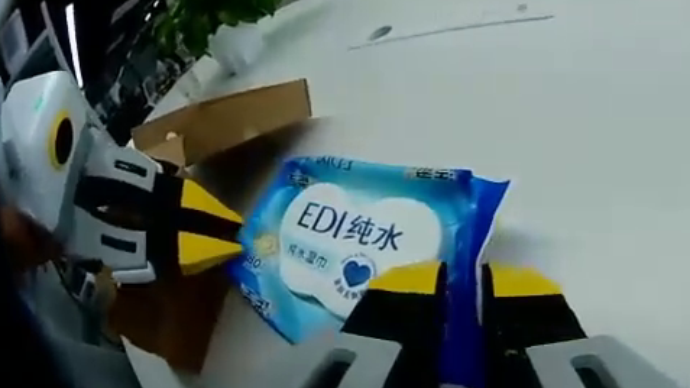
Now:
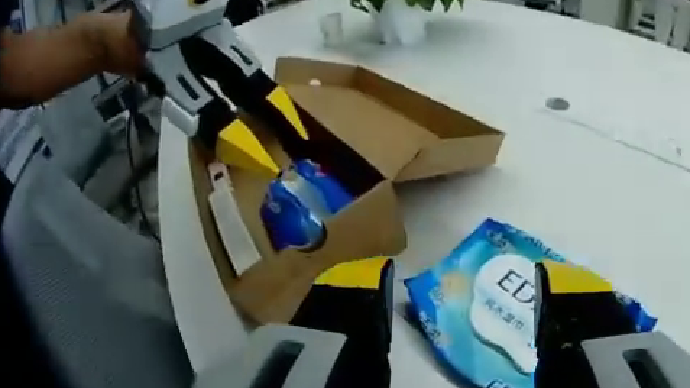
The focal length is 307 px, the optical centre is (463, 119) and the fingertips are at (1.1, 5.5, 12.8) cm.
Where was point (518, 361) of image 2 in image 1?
[328, 305]
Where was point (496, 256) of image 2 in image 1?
[298, 196]
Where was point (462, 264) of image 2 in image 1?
[265, 219]
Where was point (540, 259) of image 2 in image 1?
[339, 179]
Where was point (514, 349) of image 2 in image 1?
[323, 293]
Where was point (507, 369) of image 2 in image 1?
[326, 322]
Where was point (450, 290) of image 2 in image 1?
[263, 251]
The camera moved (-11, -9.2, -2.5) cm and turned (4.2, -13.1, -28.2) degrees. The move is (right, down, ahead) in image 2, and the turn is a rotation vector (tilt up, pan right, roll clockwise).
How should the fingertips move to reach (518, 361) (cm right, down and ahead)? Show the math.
Same point in image 1: (328, 305)
Lens distortion: too large to triangulate
Depth: about 15.3 cm
Right of the camera: about 3.6 cm
Down from the camera: about 15.9 cm
From the fingertips = (right, down, depth) - fingertips = (3.6, 15.9, 15.3) - (1.1, 5.5, 12.8) = (2.5, 10.4, 2.5) cm
If I closed now, would that point be between the fingertips? no
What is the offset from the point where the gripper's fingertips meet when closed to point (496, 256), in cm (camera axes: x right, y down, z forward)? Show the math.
Same point in image 1: (298, 196)
Lens distortion: too large to triangulate
Depth: about 22.5 cm
Right of the camera: about 2.6 cm
Down from the camera: about 10.9 cm
From the fingertips = (right, down, depth) - fingertips = (2.6, 10.9, 22.5) - (1.1, 5.5, 12.8) = (1.5, 5.4, 9.7) cm
If I closed now, would that point be between the fingertips? no
